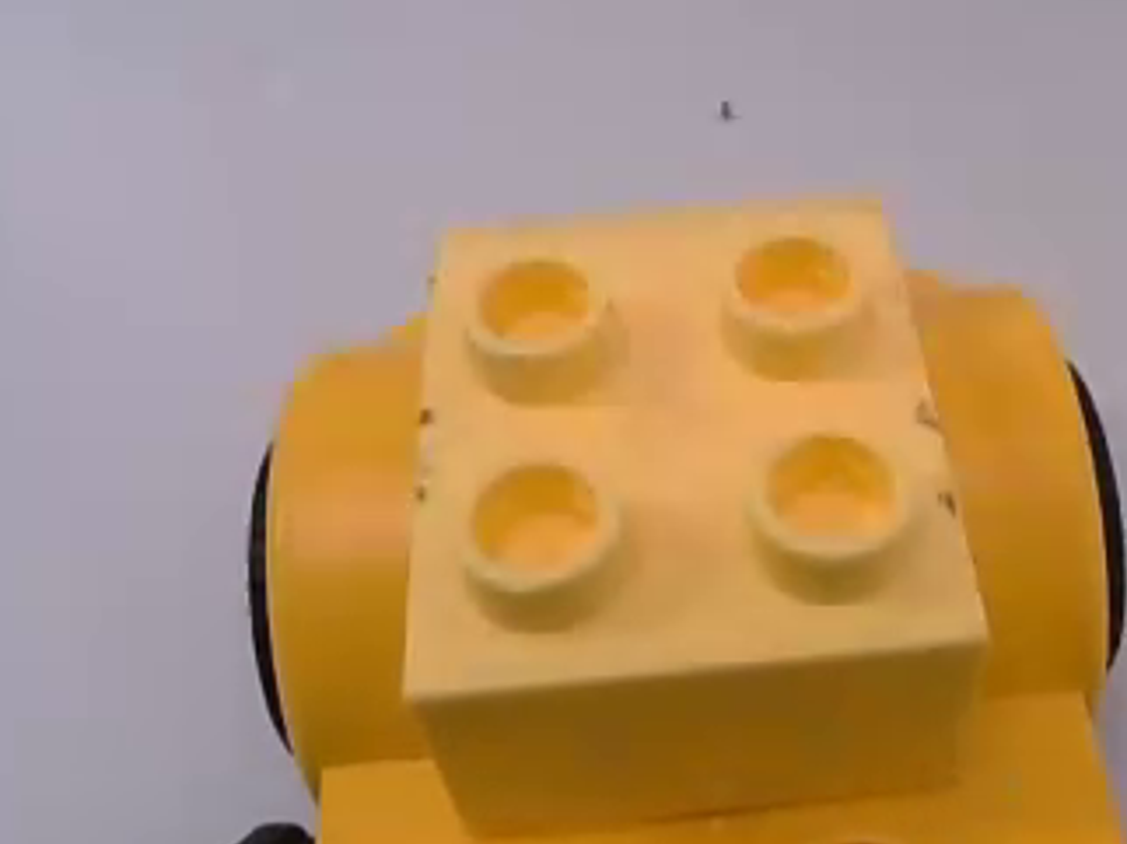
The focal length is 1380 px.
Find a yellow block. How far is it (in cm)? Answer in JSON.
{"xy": [691, 576], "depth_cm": 7.6}
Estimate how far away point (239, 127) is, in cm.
17.0
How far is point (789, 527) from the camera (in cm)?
7.6
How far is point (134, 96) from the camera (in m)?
0.176
